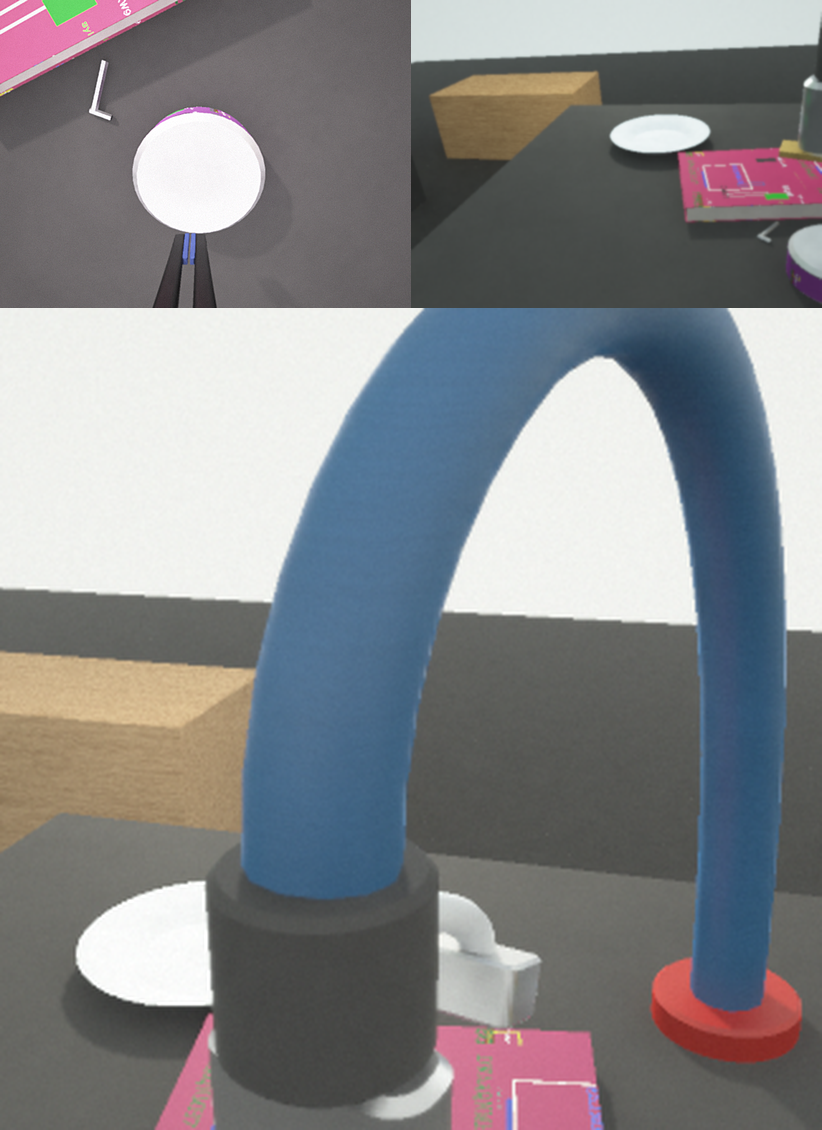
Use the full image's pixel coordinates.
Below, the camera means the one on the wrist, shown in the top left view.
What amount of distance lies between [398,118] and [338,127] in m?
0.044

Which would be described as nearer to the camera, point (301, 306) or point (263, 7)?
point (263, 7)

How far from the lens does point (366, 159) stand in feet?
0.562

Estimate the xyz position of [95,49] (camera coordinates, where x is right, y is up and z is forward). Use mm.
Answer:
(-72, 68, 144)

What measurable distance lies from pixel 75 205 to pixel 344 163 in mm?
220

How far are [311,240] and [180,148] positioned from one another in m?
0.152

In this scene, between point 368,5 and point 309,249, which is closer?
point 368,5

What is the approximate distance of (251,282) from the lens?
0.214m

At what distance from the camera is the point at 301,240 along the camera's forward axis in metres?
0.197

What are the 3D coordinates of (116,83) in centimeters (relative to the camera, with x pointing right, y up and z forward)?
(-6.1, 4.9, 15.1)

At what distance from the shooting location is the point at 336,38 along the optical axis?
0.143 m

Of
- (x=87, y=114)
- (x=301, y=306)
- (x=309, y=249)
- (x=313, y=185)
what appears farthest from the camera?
(x=301, y=306)

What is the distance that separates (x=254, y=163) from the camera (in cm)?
13.4

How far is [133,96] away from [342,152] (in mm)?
161

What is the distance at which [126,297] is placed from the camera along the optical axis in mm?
219

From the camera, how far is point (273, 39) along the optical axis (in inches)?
5.63

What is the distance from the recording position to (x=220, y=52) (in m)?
0.145
